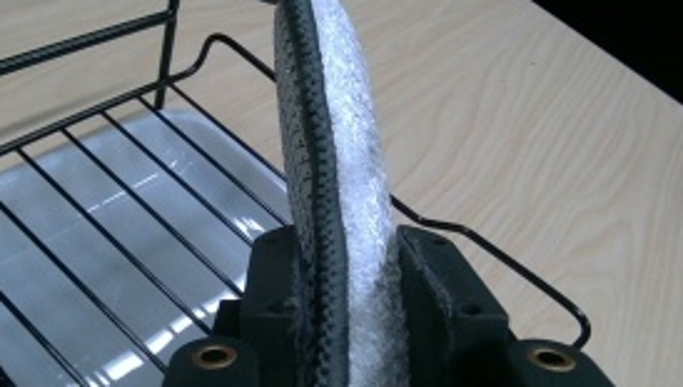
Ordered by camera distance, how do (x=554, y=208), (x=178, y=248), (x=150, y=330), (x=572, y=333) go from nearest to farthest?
(x=150, y=330)
(x=178, y=248)
(x=572, y=333)
(x=554, y=208)

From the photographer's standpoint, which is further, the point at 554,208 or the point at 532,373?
the point at 554,208

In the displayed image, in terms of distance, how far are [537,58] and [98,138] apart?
1.187ft

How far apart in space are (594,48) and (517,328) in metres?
0.350

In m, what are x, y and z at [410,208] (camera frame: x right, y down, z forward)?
(0.034, 0.008, 0.281)

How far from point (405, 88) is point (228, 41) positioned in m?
0.154

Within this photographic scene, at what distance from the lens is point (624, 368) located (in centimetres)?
26.6

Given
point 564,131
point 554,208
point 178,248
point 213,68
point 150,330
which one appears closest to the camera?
point 150,330

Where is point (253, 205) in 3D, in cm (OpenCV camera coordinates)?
(-3.9, 0.6, 23.2)

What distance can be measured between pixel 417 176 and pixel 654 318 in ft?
0.487

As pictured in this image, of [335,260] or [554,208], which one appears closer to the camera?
[335,260]

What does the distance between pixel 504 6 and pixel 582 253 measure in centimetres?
27.2

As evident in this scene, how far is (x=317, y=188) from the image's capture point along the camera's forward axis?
9.2 centimetres

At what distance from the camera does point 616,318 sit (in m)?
0.287

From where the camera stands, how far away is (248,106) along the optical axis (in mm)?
286

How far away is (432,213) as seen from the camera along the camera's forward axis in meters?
0.285

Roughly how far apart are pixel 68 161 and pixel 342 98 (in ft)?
0.444

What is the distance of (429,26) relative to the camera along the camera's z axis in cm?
42.2

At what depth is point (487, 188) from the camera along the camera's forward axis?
318mm

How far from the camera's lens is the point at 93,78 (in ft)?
0.849

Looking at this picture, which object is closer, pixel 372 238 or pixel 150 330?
pixel 372 238

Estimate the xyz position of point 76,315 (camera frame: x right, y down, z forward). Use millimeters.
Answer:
(-90, 41, 175)

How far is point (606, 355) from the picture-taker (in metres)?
0.267
